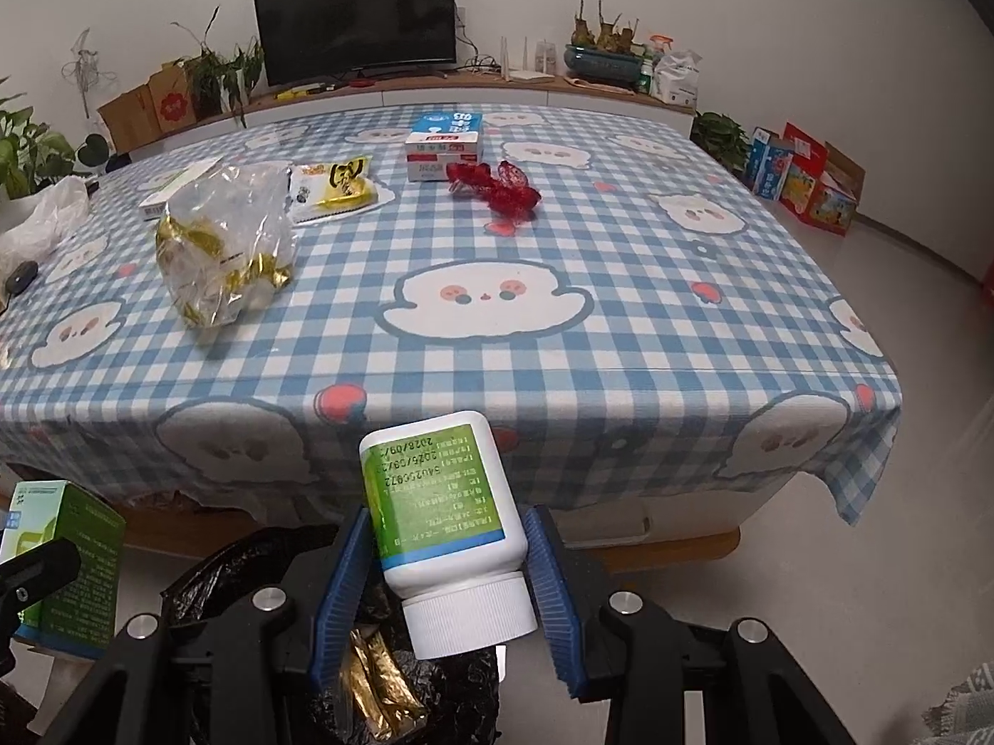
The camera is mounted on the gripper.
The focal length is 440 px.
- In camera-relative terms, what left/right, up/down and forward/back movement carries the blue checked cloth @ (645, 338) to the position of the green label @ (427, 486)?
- 0.118m left, 0.062m down, 0.118m back
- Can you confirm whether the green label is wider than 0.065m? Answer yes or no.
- no
